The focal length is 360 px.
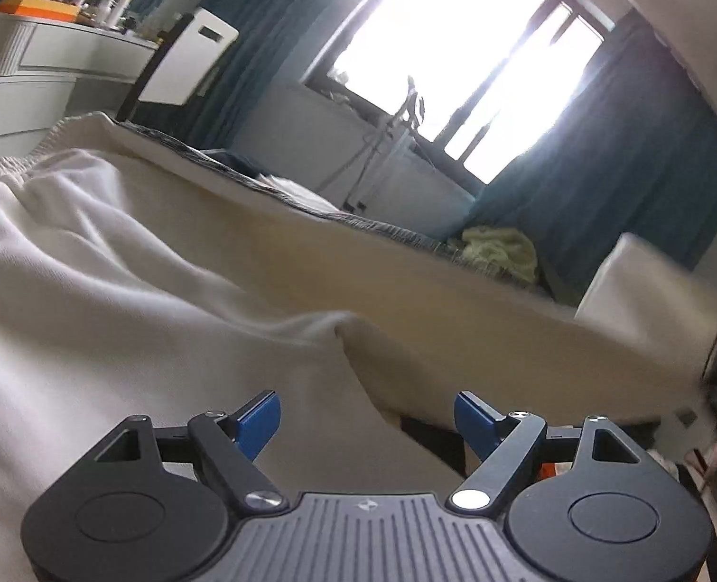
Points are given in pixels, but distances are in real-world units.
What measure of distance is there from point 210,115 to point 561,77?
187.2 cm

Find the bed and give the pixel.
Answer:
(318, 210)

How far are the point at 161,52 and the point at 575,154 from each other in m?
1.822

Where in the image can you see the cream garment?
[128, 267]

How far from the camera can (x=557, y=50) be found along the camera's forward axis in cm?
142.1

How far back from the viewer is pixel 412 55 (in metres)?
1.591

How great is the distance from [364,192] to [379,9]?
1.088 metres

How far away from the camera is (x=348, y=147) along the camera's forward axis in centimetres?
167.6

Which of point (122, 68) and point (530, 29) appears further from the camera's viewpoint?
point (530, 29)

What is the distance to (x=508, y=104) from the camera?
1607 mm

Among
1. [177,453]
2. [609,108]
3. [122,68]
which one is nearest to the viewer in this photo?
[177,453]

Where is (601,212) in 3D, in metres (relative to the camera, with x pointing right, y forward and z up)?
(1.288, 1.544, 0.446)

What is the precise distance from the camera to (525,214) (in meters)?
1.597

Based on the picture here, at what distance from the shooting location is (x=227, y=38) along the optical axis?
3.304ft

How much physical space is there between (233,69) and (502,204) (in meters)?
1.481

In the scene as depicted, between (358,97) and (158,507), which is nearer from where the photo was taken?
(158,507)

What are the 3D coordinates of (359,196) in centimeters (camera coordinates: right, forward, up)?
(0.3, 168.4, 45.6)

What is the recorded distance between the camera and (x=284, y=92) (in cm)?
159.5

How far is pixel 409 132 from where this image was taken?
153.3 centimetres
